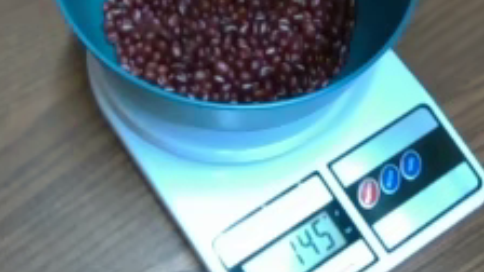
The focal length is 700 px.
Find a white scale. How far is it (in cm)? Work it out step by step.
Pixel: (307, 201)
Edge pixels: (171, 212), (399, 59)
Apparent span = √((399 - 171)² + (212 - 59)²) = 275 px
Actual span ≈ 14.9 cm
Depth = focal length × actual span / apparent span = 700 × 14.9 / 275 = 37.9 cm
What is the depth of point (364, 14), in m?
0.359
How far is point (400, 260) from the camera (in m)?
0.357
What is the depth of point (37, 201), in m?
0.364
